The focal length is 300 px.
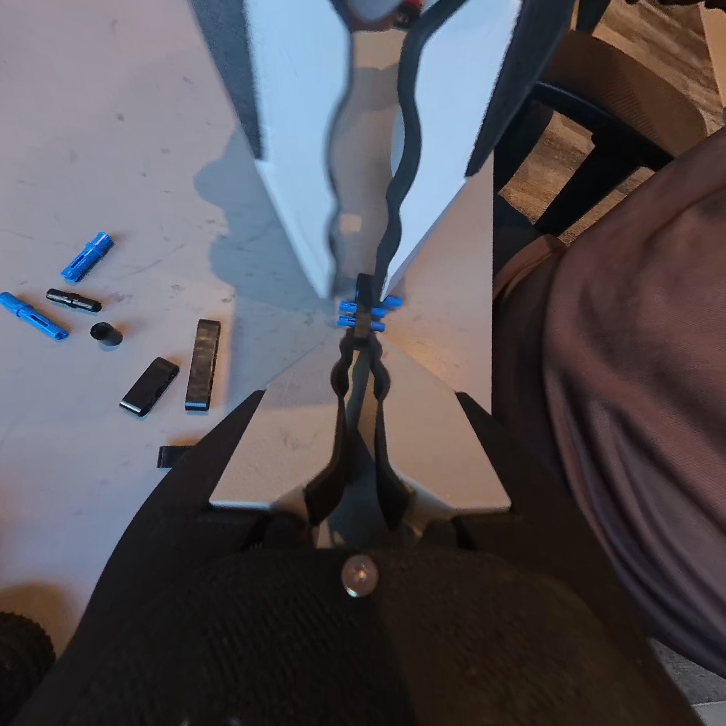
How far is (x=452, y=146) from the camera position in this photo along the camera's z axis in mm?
98

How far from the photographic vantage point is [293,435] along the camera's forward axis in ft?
0.261

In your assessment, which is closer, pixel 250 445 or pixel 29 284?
pixel 250 445

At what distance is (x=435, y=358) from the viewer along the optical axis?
0.167m

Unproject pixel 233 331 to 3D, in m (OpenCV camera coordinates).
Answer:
(-0.059, -0.014, 0.139)

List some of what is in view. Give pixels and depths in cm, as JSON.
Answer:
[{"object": "white table", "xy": [118, 118], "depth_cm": 14.6}, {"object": "black pin", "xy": [73, 300], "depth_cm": 11.9}, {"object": "short black beam", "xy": [363, 314], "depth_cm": 14.9}, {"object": "black bush", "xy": [106, 334], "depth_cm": 11.8}]

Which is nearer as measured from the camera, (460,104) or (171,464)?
(460,104)

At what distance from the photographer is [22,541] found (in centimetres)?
10.2

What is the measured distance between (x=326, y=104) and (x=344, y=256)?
80mm

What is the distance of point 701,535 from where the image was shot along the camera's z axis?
0.158 m

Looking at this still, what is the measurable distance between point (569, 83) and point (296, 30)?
31.4 centimetres

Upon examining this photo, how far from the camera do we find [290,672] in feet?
0.133

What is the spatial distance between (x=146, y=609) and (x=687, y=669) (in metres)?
1.463

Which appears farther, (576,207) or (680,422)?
(576,207)

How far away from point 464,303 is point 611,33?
296.8 centimetres

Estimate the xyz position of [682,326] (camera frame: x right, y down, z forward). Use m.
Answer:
(0.181, -0.021, 0.173)

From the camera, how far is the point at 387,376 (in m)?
0.102

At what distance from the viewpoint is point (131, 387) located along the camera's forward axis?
4.80 inches
